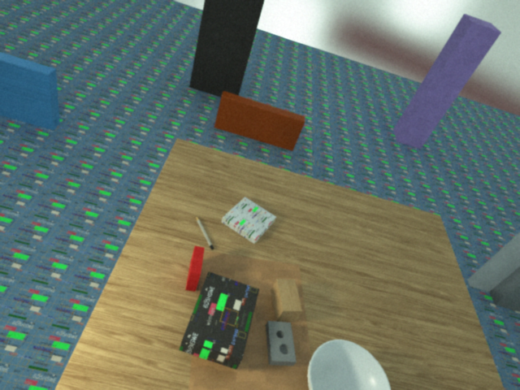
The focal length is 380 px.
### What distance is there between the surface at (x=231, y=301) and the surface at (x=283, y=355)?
17.2 centimetres

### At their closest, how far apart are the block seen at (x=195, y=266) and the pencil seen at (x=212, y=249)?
6.4 centimetres

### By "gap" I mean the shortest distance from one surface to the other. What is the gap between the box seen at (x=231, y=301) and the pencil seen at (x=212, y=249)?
11.3 centimetres

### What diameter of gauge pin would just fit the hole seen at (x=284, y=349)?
2.5 centimetres

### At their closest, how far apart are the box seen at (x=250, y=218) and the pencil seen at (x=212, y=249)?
6.5 centimetres

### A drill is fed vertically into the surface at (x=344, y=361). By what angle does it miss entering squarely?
40 degrees

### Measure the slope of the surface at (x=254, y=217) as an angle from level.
0 degrees

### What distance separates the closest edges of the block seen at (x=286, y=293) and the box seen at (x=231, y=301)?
5.3 centimetres

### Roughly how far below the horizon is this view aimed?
40 degrees

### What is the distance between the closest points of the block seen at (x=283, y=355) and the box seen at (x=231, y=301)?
4.4 centimetres

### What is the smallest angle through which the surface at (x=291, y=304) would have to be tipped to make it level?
0 degrees

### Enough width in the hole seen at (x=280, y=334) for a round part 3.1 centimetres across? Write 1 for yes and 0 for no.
0

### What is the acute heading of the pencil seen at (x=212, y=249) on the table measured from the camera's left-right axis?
62 degrees

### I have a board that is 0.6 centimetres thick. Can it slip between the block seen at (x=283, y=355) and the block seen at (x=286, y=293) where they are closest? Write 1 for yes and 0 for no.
1

